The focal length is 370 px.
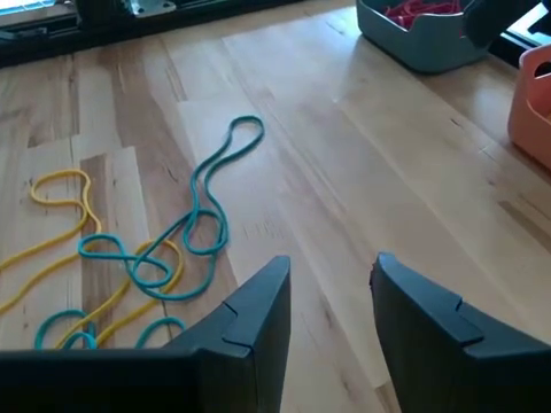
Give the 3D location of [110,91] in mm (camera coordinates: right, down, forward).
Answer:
(-166, -117, 388)

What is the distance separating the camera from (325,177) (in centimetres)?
27.3

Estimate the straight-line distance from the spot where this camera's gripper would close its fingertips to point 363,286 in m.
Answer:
0.110

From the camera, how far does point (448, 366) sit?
60 mm

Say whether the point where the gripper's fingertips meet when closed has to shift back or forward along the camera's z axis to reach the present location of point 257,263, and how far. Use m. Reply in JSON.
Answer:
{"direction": "forward", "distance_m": 0.120}

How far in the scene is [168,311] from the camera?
0.699 ft

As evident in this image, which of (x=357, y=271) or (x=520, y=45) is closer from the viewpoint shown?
(x=357, y=271)

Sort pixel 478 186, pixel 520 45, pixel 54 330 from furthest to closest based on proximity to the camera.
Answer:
pixel 520 45 → pixel 478 186 → pixel 54 330

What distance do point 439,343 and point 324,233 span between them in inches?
6.91

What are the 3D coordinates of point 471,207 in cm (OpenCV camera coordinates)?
(13.0, 0.0, 23.9)

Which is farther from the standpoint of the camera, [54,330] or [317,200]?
[317,200]

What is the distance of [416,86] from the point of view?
34.0 centimetres

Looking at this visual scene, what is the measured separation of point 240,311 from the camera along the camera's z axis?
0.069 m

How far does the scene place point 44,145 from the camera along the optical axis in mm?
335

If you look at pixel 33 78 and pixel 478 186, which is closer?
pixel 478 186

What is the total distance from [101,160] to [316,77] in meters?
0.211

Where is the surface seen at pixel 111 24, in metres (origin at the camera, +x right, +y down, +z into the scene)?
(-0.195, -0.218, 0.456)

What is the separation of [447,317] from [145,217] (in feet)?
0.763

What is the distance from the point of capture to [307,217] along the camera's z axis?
0.815ft

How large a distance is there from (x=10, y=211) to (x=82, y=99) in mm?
149

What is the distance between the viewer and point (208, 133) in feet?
1.061

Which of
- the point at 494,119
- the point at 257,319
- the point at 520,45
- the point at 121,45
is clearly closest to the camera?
the point at 257,319

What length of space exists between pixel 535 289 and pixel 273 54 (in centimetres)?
33.6

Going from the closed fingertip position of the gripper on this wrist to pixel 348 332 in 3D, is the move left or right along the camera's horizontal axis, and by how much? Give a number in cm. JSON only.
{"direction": "right", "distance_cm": 2.0}

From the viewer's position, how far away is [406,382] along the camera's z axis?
76 millimetres

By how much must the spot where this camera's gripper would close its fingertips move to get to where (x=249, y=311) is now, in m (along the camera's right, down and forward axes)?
(-0.023, 0.001, -0.039)

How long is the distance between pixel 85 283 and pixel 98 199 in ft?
0.241
